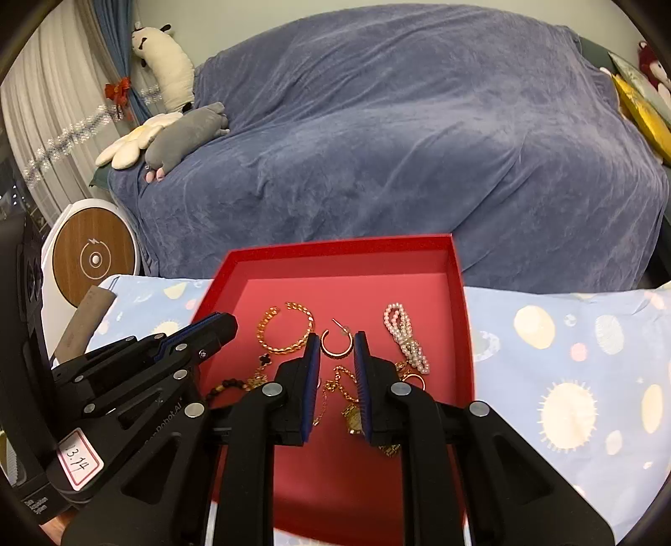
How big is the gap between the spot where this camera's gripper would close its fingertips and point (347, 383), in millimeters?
87

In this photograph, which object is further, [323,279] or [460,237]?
[460,237]

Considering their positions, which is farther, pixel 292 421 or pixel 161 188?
pixel 161 188

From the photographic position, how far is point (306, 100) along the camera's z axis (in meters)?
0.838

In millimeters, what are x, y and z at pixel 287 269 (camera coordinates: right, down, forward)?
(-53, -4, 284)

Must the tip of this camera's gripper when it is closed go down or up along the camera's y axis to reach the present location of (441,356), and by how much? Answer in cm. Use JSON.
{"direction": "down", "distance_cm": 3.2}

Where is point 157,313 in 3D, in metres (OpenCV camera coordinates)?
(-0.262, 0.060, 0.310)

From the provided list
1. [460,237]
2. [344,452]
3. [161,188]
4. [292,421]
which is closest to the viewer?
[292,421]

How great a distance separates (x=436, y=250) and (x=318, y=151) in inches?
19.51

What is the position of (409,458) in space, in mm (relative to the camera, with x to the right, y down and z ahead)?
(18, 45, 49)

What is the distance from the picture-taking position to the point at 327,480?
0.145 meters

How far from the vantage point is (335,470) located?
0.150 meters

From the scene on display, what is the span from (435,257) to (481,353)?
0.100 metres

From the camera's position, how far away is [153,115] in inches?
43.98

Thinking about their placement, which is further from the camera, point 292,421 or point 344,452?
point 344,452

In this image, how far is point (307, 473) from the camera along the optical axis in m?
0.151

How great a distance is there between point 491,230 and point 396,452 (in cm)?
57.9

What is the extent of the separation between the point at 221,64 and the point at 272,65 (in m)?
0.361

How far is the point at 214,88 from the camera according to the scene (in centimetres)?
101.9

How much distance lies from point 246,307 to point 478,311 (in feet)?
0.806

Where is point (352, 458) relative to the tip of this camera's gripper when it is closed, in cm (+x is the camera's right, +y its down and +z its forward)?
(1.1, 9.9, 2.5)

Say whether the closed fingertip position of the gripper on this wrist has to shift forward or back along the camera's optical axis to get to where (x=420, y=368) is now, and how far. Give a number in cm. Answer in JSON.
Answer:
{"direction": "forward", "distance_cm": 5.4}

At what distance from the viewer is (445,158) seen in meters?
0.512

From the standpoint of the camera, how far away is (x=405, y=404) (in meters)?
0.070

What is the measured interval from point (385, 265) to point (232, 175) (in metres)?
0.640

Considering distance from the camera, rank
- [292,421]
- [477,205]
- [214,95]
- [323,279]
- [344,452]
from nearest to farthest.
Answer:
[292,421]
[344,452]
[323,279]
[477,205]
[214,95]

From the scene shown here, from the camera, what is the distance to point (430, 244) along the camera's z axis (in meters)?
0.225
